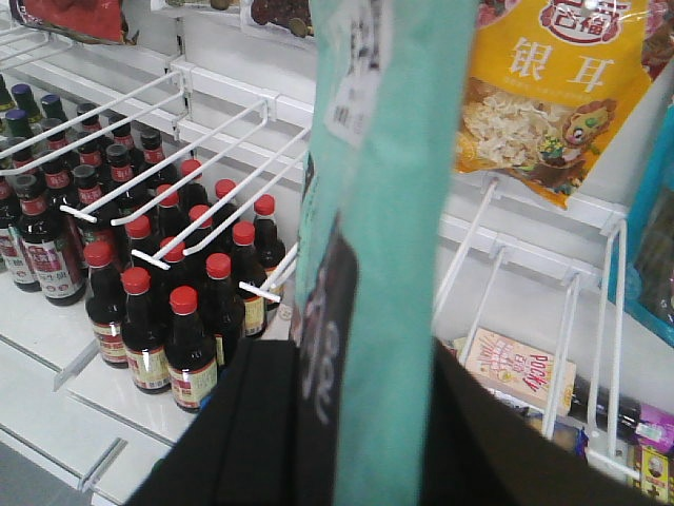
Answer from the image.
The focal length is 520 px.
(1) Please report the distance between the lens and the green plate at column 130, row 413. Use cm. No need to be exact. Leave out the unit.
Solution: Can't see any green plate.
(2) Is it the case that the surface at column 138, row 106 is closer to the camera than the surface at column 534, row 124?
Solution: No.
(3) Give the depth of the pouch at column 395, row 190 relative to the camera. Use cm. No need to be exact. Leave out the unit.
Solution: 7
